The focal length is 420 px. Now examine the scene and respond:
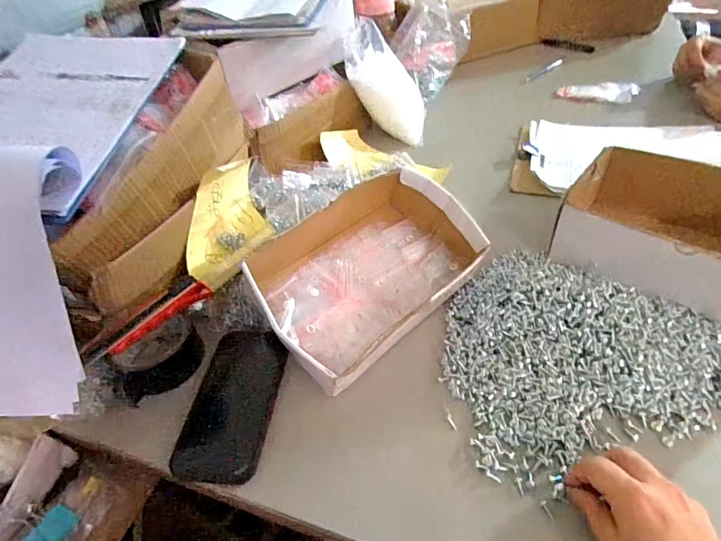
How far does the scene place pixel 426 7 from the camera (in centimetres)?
88.7

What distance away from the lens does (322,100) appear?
0.72 meters

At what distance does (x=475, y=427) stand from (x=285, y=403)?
0.19 meters

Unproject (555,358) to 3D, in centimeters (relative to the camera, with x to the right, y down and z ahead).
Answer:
(19.3, 8.7, 41.6)

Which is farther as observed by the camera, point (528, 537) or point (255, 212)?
point (255, 212)

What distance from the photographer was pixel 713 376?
1.304ft

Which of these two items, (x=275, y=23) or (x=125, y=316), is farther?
(x=275, y=23)

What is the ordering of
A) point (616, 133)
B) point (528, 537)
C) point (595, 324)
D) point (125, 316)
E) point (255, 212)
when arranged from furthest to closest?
point (616, 133), point (255, 212), point (125, 316), point (595, 324), point (528, 537)

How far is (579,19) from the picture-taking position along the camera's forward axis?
1.10m

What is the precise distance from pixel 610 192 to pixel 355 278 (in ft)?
1.29

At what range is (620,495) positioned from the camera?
285 mm

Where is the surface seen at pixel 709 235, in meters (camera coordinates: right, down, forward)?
(0.461, -0.046, 0.554)

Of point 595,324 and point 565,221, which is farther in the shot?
point 565,221

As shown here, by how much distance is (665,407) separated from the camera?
38.2cm

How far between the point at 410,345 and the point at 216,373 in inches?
8.60

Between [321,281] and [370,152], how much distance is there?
369 millimetres

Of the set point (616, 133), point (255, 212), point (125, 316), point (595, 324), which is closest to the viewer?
point (595, 324)

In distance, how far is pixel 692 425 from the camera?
1.223ft

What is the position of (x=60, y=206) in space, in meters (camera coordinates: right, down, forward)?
(-0.261, -0.056, 0.365)

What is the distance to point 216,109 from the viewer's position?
53.0cm

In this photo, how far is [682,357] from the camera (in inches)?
15.91

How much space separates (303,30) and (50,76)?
1.139ft
